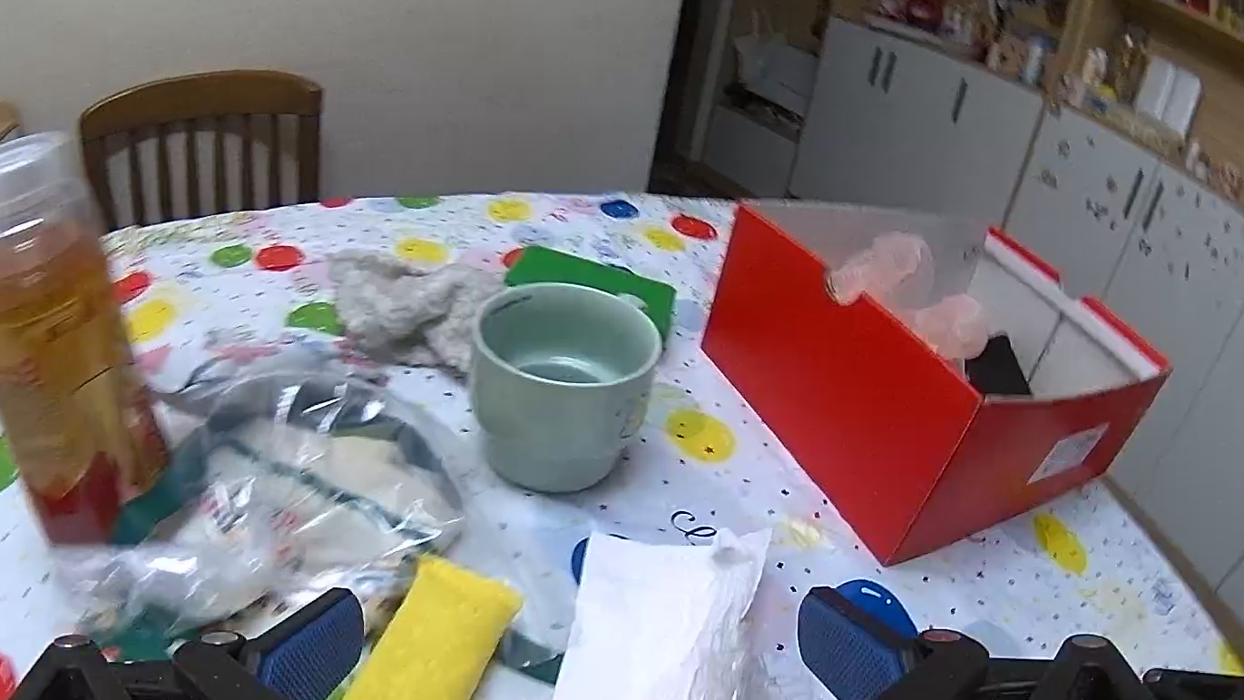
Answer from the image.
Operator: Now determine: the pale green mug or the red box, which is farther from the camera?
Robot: the pale green mug
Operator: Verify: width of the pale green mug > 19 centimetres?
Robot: no
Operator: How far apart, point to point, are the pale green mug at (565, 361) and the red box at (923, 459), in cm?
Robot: 18.3 centimetres
